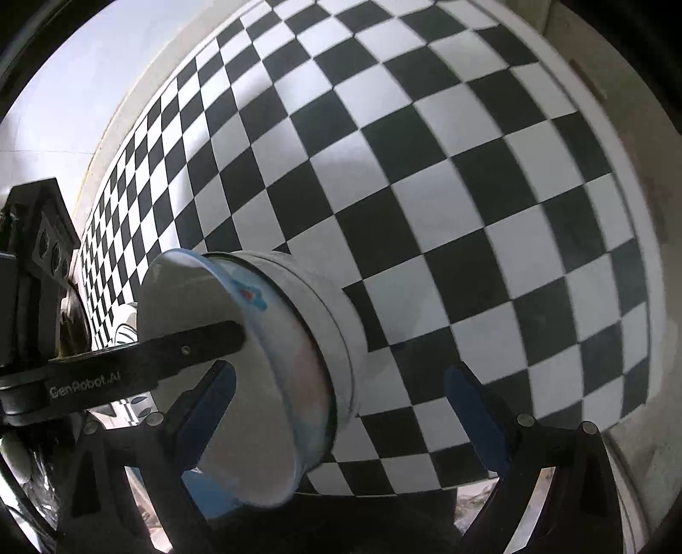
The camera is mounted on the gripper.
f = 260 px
Comparing pixel 242,167 with pixel 444,129, the nearer to the camera is pixel 444,129.
Out of pixel 484,225 and pixel 377,437, closest to the camera is pixel 484,225.
In this image, the depth of pixel 151,163 is roughly 21.5 centimetres.
The segment joining pixel 242,167 and pixel 377,437 has a length of 20.9 centimetres.
Pixel 508,308 appears at a camera distance of 11.7 centimetres.
Relative to the camera, pixel 394,128 sits at a depth of 12.5 centimetres.
